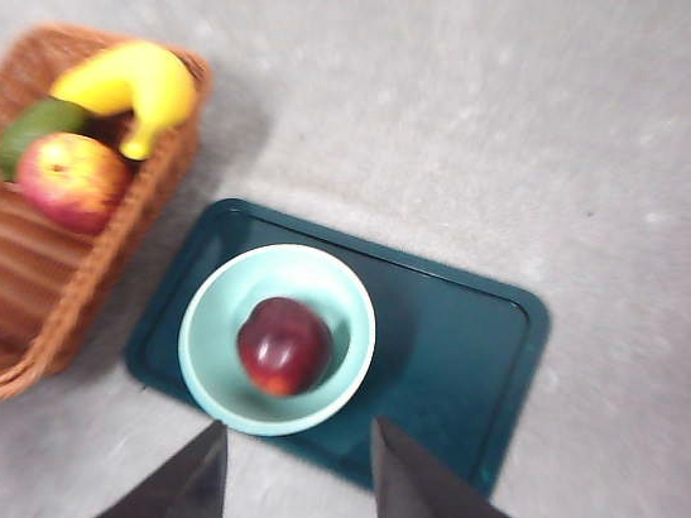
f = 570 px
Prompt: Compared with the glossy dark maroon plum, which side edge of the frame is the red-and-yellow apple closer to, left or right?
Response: Left

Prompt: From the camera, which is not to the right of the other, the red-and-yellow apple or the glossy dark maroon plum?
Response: The red-and-yellow apple

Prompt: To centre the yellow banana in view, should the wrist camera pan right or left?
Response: Left

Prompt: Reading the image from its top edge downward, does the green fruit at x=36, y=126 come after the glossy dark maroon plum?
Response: No

